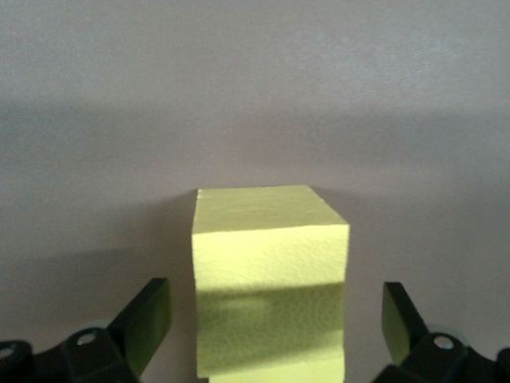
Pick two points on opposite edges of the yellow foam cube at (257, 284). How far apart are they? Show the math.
Actual span ≈ 5.6 cm
Endpoints: (195, 284), (344, 284)
Span in pixels = 344 - 195 = 149 px
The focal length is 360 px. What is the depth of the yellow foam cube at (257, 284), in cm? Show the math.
Depth = focal length · actual span / span in pixels = 360 · 5.6 / 149 = 13.5 cm
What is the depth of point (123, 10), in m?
0.17
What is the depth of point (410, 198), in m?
0.22
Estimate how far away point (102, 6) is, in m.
0.16
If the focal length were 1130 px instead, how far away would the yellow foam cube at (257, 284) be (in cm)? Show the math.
Depth = focal length · actual span / span in pixels = 1130 · 5.6 / 149 = 42.5 cm
